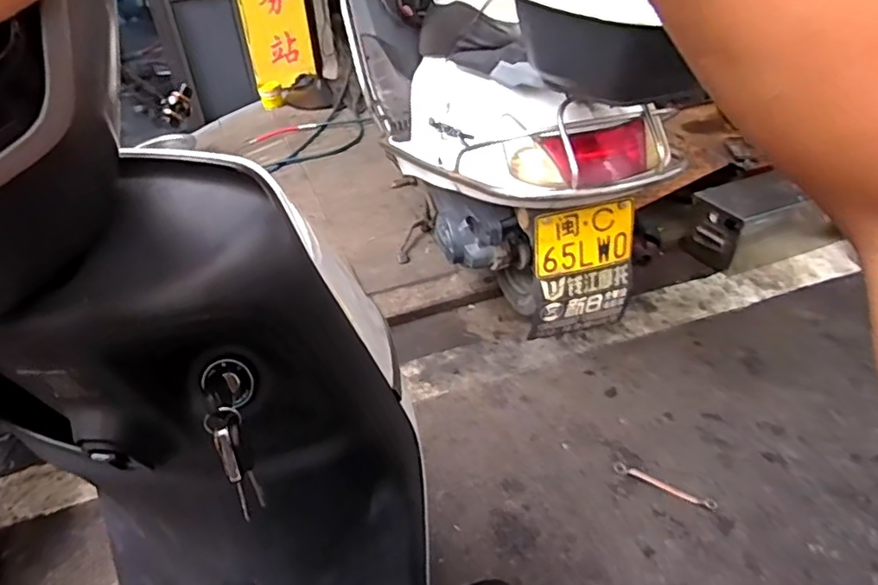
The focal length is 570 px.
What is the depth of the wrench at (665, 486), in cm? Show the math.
Edge pixels: (613, 464), (717, 508)
Physical span across the view: about 21.9 cm
Apparent span = sqrt((717 - 613)^2 + (508 - 464)^2) = 113 px
Distance = focal length * physical span / apparent span = 570 * 21.9 / 113 = 110.5 cm
